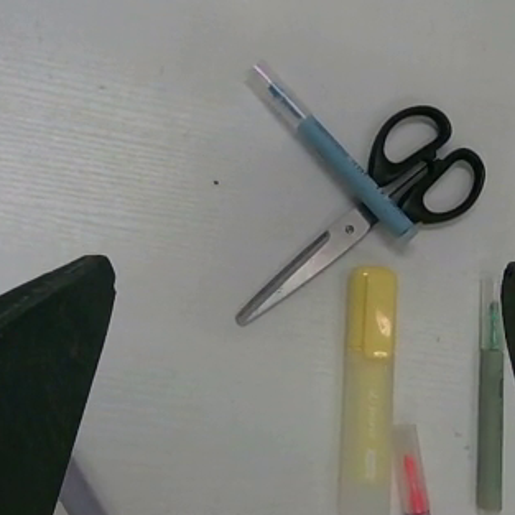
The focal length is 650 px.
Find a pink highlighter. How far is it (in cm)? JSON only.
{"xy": [405, 435], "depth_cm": 30.7}
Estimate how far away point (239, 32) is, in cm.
33.9
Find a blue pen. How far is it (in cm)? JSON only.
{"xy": [273, 92], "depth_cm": 33.0}
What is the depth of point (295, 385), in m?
0.300
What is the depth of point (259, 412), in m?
0.292
